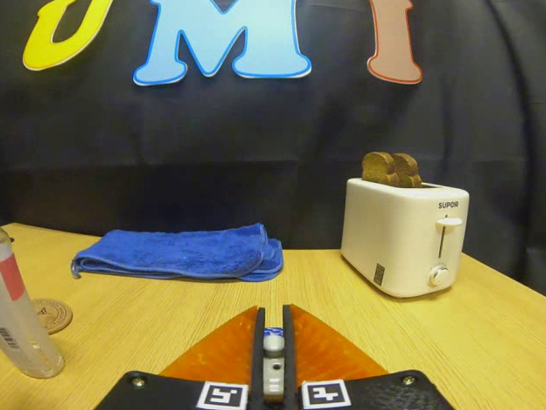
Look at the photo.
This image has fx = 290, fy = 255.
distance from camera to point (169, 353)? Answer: About 22.7 cm.
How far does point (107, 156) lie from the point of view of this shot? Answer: About 49.9 cm.
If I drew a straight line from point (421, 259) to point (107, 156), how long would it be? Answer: About 59.7 cm.
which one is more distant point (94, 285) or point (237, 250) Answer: Point (237, 250).
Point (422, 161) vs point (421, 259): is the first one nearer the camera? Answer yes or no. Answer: No.
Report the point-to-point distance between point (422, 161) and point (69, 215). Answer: About 82.9 cm.
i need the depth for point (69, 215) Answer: About 53.3 cm.
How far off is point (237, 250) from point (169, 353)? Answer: About 24.5 cm.
